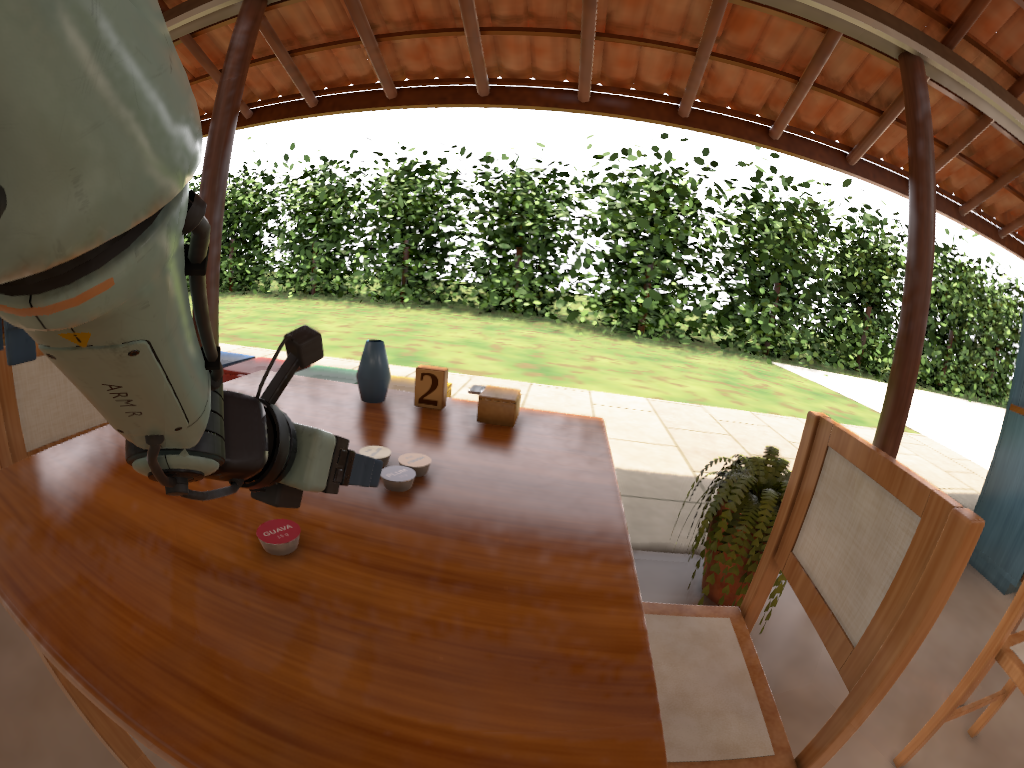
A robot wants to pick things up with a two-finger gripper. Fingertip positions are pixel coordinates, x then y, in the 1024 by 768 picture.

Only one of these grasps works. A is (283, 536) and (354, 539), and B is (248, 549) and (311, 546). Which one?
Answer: B

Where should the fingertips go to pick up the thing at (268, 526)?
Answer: [[248, 545], [311, 539]]

